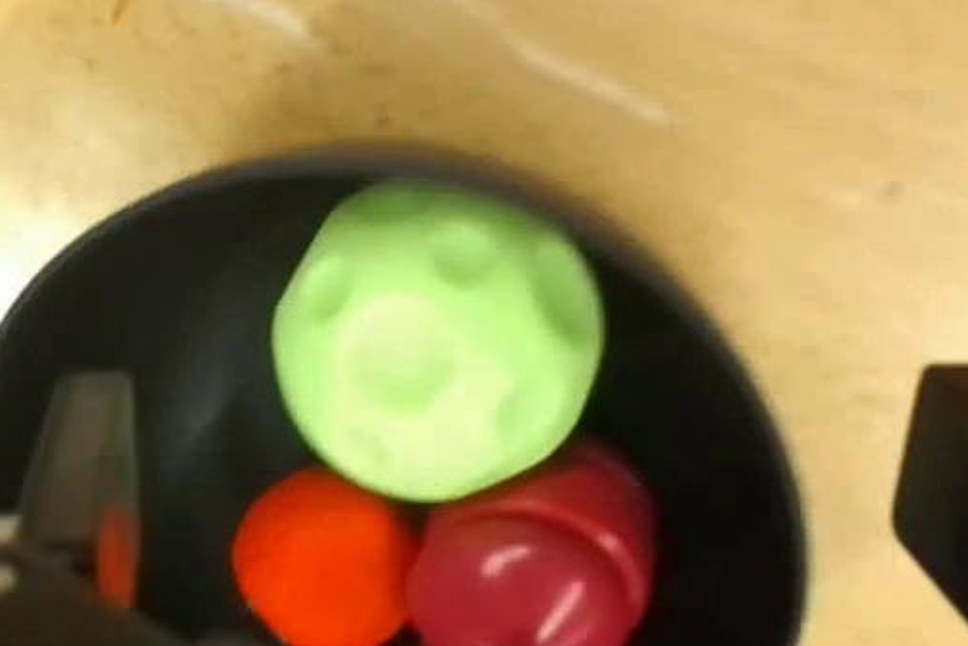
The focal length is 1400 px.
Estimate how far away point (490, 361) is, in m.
0.253
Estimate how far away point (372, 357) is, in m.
0.258
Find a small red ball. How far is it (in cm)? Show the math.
Position in the image: (322, 563)
Opposite edges: (241, 524), (407, 609)
Size in the image = sqrt((407 - 241)^2 + (609 - 524)^2) = 186 px
Real size ≈ 4.2 cm
Distance from the camera = focal length * real size / size in the image = 1400 * 4.2 / 186 = 31.6 cm
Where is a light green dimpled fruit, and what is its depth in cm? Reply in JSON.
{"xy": [435, 342], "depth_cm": 25.3}
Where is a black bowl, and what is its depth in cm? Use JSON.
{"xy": [770, 454], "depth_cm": 25.4}
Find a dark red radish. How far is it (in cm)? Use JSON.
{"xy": [532, 572], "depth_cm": 28.5}
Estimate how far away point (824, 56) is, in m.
0.278
